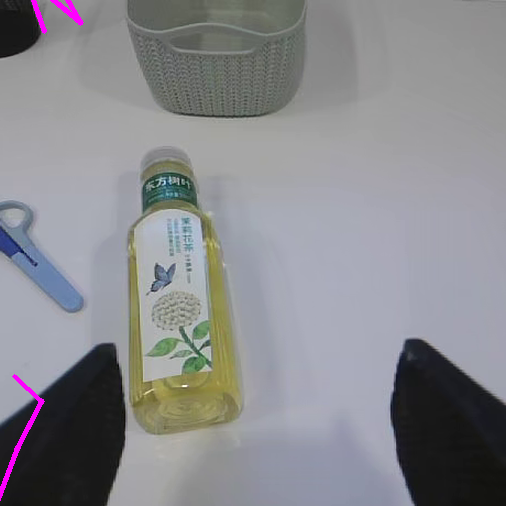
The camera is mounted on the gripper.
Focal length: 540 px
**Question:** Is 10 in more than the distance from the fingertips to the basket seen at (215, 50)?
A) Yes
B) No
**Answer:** B) No

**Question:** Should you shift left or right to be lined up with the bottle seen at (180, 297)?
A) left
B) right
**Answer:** A) left

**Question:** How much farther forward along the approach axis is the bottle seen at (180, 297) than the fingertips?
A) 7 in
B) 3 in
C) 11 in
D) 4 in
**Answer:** A) 7 in

